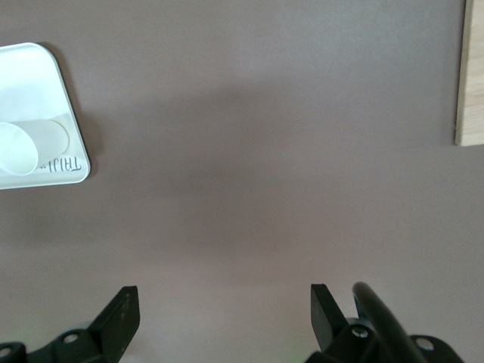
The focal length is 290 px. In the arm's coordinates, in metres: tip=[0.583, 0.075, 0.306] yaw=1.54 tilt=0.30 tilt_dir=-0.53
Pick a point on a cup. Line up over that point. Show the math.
Cup: at (31, 149)
Going straight down, the gripper lands at: (263, 148)
Error right in the picture ≈ -0.349 m
Error up in the picture ≈ 0.004 m
Picture right, in the arm's axes = (cos(yaw), sin(yaw)) = (cos(1.54), sin(1.54)) = (0.031, 1.000)
Picture up, in the arm's axes = (-sin(yaw), cos(yaw)) = (-1.000, 0.031)
Move = error right × picture right + error up × picture up = -0.349 × (0.031, 1.000) + 0.004 × (-1.000, 0.031) = (-0.015, -0.349) m
Target = tip + move = (0.583, 0.075) + (-0.015, -0.349) = (0.568, -0.274) m
Distance to move = √((-0.015)² + (-0.349)²) = 0.349 m
Already lined up (within 0.02 m)? 0.349 ≥ 0.02, so no
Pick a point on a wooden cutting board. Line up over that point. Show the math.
Wooden cutting board: at (470, 130)
Going straight down, the gripper lands at: (263, 148)
Error right in the picture ≈ 0.279 m
Error up in the picture ≈ 0.036 m
Picture right, in the arm's axes = (cos(yaw), sin(yaw)) = (cos(1.54), sin(1.54)) = (0.031, 1.000)
Picture up, in the arm's axes = (-sin(yaw), cos(yaw)) = (-1.000, 0.031)
Move = error right × picture right + error up × picture up = 0.279 × (0.031, 1.000) + 0.036 × (-1.000, 0.031) = (-0.027, 0.280) m
Target = tip + move = (0.583, 0.075) + (-0.027, 0.280) = (0.556, 0.355) m
Distance to move = √((-0.027)² + 0.280²) = 0.281 m
Already lined up (within 0.02 m)? 0.281 ≥ 0.02, so no
